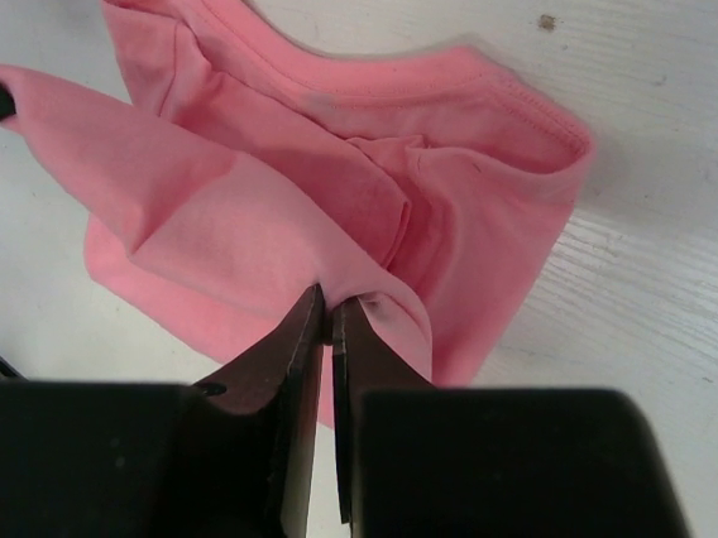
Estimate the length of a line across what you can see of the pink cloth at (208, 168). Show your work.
Real span ≈ 23.6 cm
Opposite edges: (13, 118), (546, 256)
Span in pixels = √((546 − 13)² + (256 − 118)²) = 551 px
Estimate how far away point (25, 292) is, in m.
0.498
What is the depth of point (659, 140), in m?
0.171
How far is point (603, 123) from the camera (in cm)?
17.8
